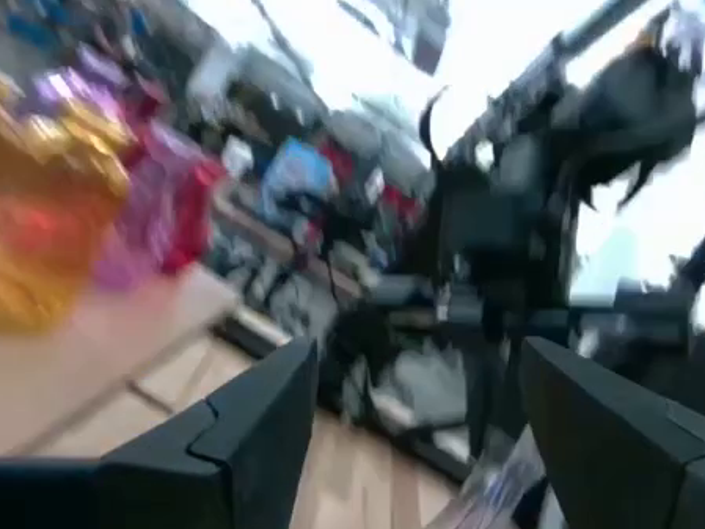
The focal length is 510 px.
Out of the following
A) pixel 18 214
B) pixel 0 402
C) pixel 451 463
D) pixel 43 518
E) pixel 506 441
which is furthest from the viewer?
pixel 451 463

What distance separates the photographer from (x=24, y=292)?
0.817ft

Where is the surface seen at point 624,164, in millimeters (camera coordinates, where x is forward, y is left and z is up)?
(271, -149, 55)

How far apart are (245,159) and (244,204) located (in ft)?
12.443

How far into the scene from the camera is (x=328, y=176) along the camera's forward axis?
75.10 inches

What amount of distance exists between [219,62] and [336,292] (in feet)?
14.273

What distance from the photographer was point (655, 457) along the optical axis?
0.201 feet

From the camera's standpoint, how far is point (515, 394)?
266mm

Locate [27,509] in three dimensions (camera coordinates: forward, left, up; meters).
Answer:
(0.036, 0.022, -0.017)

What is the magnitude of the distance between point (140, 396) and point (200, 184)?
0.796 feet

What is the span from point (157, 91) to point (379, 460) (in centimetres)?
53.2

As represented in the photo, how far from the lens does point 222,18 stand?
513.5 cm

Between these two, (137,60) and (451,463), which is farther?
(137,60)

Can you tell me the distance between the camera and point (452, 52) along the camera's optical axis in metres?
4.175

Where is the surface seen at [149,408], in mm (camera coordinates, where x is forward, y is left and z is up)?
(519, 203, -145)

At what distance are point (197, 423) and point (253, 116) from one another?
5.554m

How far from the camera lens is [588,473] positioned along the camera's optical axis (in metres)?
0.078

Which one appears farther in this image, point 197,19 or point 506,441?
point 197,19

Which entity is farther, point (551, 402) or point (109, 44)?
point (109, 44)

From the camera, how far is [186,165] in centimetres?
35.8

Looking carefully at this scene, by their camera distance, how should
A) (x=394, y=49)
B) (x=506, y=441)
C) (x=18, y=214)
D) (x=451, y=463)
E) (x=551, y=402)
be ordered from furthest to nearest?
(x=394, y=49), (x=451, y=463), (x=506, y=441), (x=18, y=214), (x=551, y=402)

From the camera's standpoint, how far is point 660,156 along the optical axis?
263 millimetres

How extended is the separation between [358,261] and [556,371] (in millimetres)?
1885
